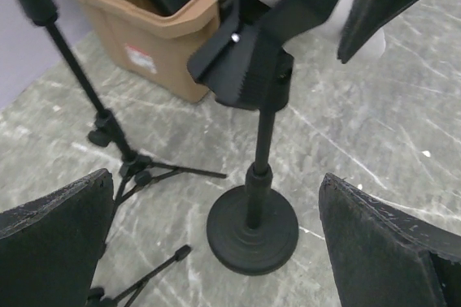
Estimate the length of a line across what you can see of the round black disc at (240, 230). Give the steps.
Real size ≈ 10.9 cm
Endpoints: (206, 230), (297, 230)
Apparent size = 297 - 206 = 91 px
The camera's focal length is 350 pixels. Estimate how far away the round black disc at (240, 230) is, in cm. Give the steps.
Distance from the camera = focal length × real size / apparent size = 350 × 10.9 / 91 = 41.9 cm
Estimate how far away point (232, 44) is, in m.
0.164
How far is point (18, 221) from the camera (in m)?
0.089
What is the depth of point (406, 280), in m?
0.076
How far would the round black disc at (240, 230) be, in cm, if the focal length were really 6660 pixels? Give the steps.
Distance from the camera = focal length × real size / apparent size = 6660 × 10.9 / 91 = 797.7 cm
